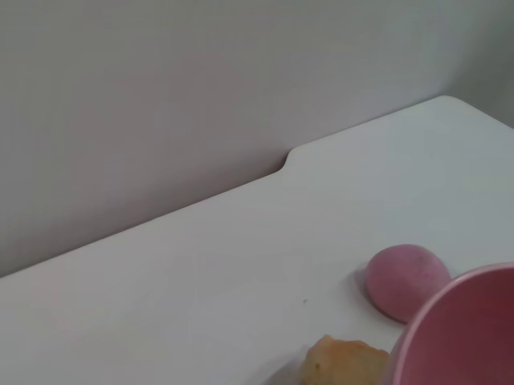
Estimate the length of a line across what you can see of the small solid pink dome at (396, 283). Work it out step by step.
True size ≈ 6.0 cm
Endpoints: (375, 304), (430, 251)
Size in pixels = √((430 - 375)² + (304 - 251)²) = 76 px
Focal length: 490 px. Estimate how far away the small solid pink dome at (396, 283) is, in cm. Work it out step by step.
Distance from the camera = focal length × true size / size in pixels = 490 × 6.0 / 76 = 38.7 cm
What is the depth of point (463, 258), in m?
0.466
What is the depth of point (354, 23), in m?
0.499
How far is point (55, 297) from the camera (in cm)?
33.9
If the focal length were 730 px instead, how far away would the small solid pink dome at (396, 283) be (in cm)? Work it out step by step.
Distance from the camera = focal length × true size / size in pixels = 730 × 6.0 / 76 = 57.6 cm
